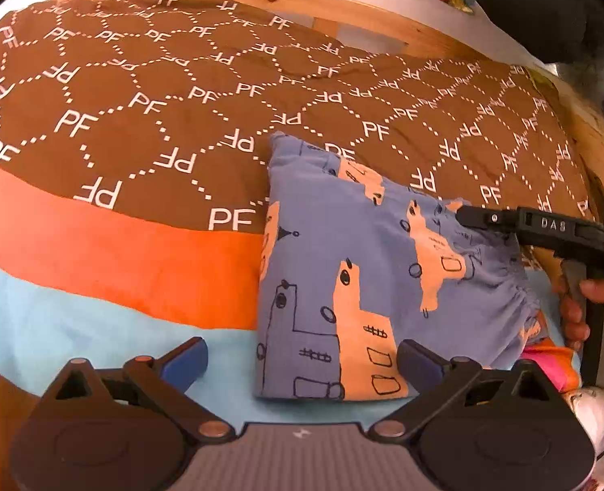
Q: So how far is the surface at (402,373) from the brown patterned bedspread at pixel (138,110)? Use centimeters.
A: Close to 28.2 cm.
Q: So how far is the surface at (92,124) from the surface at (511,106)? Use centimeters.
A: Close to 58.6 cm.
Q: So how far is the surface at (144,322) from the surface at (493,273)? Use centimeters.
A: Close to 23.1 cm.
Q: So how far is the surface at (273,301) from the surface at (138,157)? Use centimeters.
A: Close to 16.0 cm.
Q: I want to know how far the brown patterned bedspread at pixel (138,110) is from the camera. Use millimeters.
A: Approximately 218 mm.
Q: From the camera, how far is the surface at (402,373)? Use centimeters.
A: The surface at (402,373) sits about 12.6 cm away.
